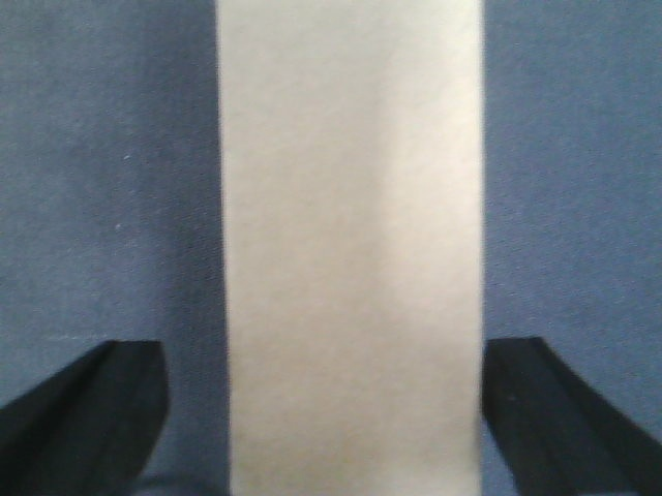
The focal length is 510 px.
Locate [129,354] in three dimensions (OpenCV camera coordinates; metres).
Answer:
(-0.036, 0.024, 0.098)

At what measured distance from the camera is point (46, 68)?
260 millimetres

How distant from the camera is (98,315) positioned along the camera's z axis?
0.275 m

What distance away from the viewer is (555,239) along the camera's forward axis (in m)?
0.259

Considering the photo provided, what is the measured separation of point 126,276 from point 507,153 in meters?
0.207

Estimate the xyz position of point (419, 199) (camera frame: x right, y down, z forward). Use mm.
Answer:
(18, -5, 97)

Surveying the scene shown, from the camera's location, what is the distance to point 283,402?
0.325ft

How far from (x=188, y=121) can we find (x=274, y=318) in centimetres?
19.5

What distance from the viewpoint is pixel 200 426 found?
279 mm

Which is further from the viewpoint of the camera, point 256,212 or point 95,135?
point 95,135

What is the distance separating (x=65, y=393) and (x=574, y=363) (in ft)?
0.808

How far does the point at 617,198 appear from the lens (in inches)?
10.15

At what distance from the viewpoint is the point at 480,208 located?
3.91 inches

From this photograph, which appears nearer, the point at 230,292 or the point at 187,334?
the point at 230,292

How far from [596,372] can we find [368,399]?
0.211m

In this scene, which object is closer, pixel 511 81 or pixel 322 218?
pixel 322 218

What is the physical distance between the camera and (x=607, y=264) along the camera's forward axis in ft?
0.849

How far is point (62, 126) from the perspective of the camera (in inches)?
10.35

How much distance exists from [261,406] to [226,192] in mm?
42

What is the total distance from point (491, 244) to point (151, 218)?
0.174 meters

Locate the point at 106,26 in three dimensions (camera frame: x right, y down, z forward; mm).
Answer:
(-109, -102, 259)
